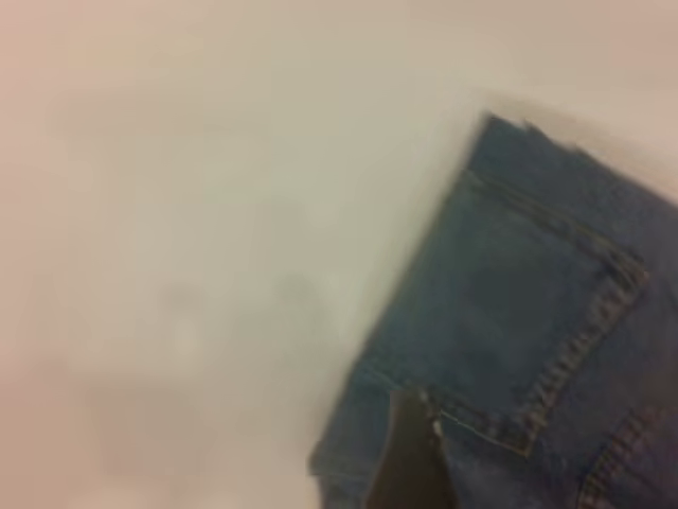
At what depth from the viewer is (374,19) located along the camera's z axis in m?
0.395

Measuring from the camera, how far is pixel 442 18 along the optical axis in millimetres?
387

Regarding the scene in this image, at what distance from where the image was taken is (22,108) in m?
0.439

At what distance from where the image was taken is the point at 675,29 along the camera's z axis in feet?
1.184

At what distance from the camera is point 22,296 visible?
0.437 meters

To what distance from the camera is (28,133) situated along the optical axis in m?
0.438
